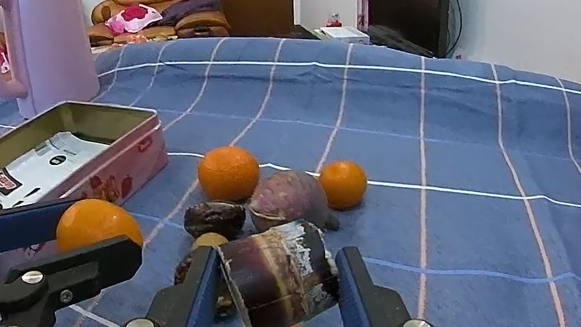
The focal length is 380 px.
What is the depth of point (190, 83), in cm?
47.5
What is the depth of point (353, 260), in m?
0.106
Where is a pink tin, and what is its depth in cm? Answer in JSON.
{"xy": [132, 137], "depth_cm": 28.5}
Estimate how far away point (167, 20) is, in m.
3.264
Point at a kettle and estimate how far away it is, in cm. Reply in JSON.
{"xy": [51, 59], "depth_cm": 43.9}
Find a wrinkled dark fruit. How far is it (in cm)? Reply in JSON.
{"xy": [207, 217], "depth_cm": 21.8}
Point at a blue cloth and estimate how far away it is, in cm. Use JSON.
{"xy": [485, 217], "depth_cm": 24.2}
